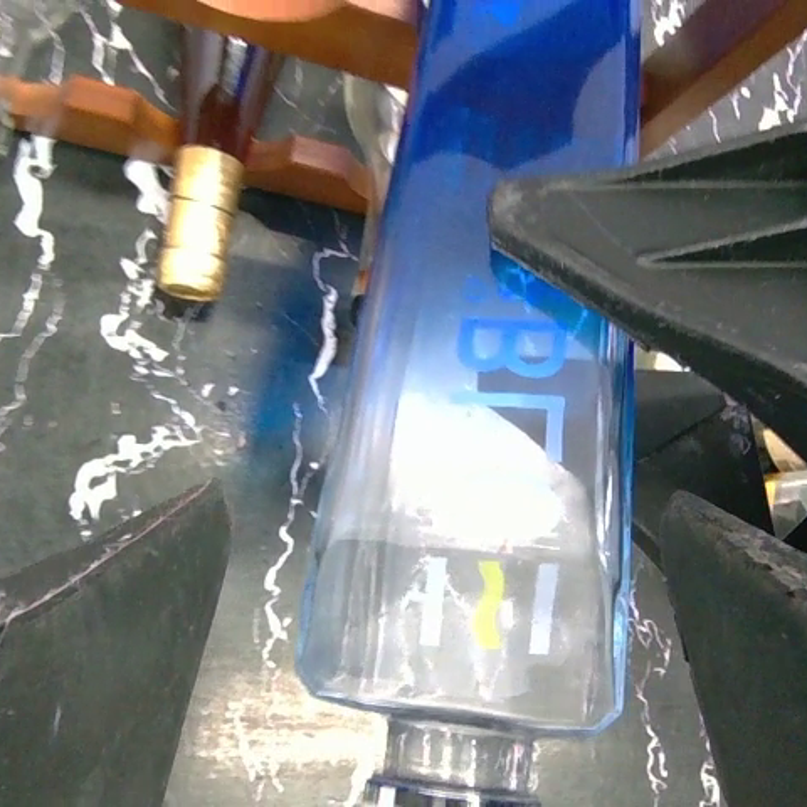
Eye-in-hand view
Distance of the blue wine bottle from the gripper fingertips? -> ~28 mm
